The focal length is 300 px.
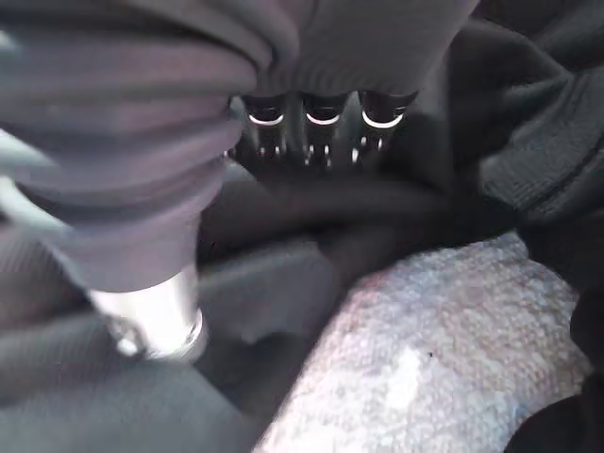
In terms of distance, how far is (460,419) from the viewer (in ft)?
0.350

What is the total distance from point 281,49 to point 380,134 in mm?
54

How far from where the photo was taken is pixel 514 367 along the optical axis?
0.113m

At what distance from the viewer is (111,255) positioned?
66 millimetres

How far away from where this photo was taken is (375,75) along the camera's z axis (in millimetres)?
74

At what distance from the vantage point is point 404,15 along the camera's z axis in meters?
0.063

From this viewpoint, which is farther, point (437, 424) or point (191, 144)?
point (437, 424)

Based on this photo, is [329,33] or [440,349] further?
[440,349]

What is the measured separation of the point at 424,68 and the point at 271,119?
0.160ft

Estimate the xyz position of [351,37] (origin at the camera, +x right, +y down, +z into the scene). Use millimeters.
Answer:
(14, -45, 66)

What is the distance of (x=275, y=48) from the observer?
0.205 feet

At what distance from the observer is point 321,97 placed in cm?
9.1

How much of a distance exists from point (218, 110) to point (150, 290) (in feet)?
0.156

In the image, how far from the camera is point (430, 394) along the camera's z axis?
10.9cm

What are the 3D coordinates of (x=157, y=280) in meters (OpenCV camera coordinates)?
(-0.034, 0.010, 0.077)

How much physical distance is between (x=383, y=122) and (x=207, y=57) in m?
0.069

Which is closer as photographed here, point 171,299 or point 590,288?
point 171,299
